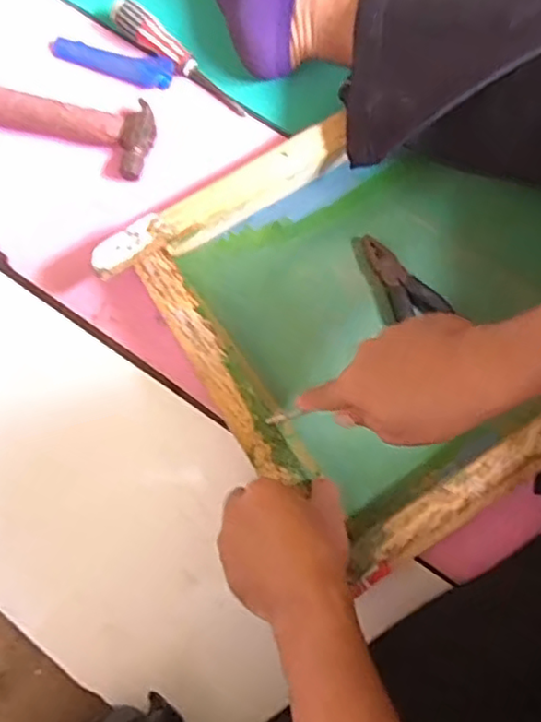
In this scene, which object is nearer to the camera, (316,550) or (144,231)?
(316,550)

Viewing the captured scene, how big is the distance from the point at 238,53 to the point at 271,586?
51.5 centimetres

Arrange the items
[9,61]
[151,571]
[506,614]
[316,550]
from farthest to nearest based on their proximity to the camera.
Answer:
1. [9,61]
2. [151,571]
3. [506,614]
4. [316,550]

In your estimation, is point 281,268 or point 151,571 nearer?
point 151,571

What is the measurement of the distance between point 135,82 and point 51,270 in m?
0.21

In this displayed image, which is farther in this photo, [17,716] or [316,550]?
[17,716]

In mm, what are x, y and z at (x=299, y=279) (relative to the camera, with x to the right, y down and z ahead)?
(28, -77, 607)

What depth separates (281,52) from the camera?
0.64 m

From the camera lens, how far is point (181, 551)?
21.58 inches

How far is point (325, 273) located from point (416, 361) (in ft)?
0.68

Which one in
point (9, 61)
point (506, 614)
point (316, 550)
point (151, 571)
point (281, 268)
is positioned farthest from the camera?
point (9, 61)

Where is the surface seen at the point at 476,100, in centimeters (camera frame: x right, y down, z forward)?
(17.1, -21.7, 53.0)

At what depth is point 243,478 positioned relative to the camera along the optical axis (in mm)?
561

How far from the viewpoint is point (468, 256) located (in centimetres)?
63.6

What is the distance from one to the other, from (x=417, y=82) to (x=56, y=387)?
42.6cm

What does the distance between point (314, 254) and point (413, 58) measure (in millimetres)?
196

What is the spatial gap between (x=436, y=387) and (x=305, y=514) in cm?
13.6

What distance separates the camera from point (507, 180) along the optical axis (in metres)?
0.60

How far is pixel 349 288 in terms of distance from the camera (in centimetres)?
60.6

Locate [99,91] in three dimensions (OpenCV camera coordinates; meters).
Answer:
(-0.176, -0.277, 0.657)

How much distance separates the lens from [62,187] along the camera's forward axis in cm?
63.8

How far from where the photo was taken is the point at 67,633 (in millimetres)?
528

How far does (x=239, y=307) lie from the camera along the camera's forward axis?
1.953 ft
